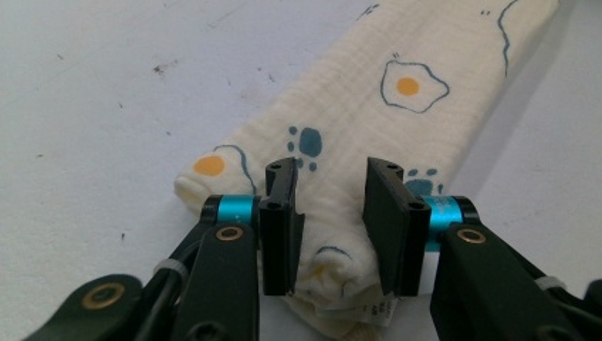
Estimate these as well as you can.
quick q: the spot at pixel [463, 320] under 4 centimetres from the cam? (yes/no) No.
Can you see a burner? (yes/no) No.
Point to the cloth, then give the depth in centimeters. [369, 107], 13 centimetres
